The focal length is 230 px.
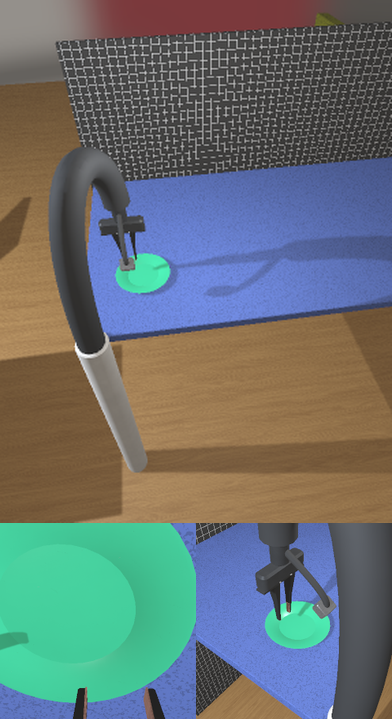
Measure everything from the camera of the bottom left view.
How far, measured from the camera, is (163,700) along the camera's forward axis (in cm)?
21.6

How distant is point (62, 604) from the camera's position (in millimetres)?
155

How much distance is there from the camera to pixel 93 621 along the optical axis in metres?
0.163

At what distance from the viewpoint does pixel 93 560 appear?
0.137m

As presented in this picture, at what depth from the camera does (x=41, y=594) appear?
15.1 cm

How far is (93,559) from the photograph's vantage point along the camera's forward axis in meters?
0.137

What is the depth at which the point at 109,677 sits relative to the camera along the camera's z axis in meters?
0.185

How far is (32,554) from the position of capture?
0.447ft
